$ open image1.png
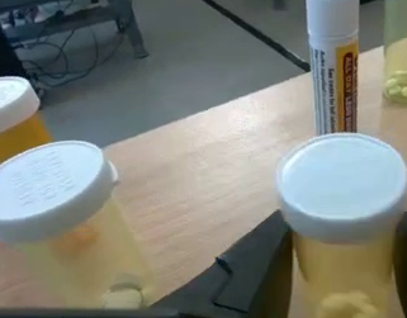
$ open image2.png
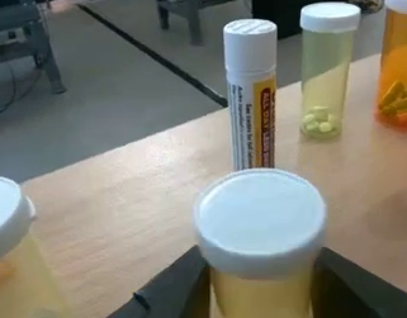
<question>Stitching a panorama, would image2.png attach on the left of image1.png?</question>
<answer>no</answer>
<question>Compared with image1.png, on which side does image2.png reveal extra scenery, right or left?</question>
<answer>right</answer>
